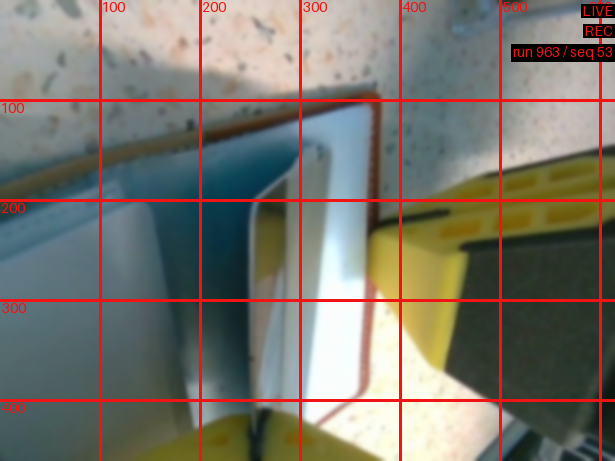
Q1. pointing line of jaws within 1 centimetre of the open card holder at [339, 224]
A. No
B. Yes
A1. A

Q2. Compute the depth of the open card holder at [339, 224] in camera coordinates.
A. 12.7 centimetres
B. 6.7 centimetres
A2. A

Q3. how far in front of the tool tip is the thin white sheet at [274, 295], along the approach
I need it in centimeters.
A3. 1.1 centimetres.

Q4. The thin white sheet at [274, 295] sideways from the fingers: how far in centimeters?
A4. 0.3 centimetres right.

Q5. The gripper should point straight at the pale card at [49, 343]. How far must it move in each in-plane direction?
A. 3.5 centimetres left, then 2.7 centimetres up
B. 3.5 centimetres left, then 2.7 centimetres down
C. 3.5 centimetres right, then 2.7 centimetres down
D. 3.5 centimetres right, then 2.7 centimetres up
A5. A

